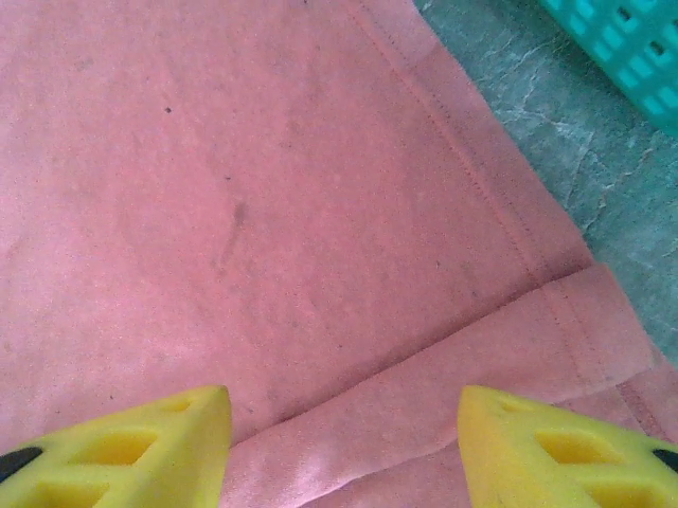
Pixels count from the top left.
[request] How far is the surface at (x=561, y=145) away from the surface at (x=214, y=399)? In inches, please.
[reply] 5.2 in
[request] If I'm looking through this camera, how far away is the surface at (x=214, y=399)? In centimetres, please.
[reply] 8.3 cm
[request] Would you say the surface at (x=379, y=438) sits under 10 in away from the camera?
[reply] yes
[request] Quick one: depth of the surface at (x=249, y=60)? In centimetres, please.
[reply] 16.5 cm
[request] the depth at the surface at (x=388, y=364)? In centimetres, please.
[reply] 15.9 cm
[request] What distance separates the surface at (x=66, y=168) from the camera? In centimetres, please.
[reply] 18.8 cm
